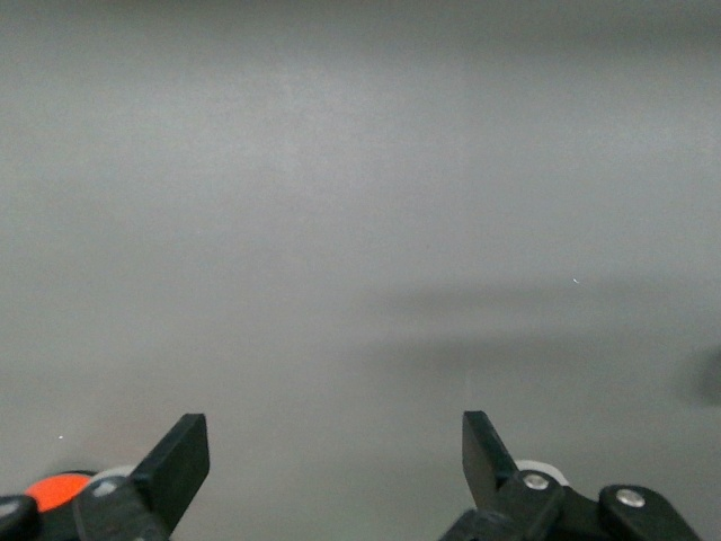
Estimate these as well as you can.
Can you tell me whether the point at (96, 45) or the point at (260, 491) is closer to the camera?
point at (96, 45)

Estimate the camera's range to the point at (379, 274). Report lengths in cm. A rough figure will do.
54

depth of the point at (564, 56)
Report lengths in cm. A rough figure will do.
49

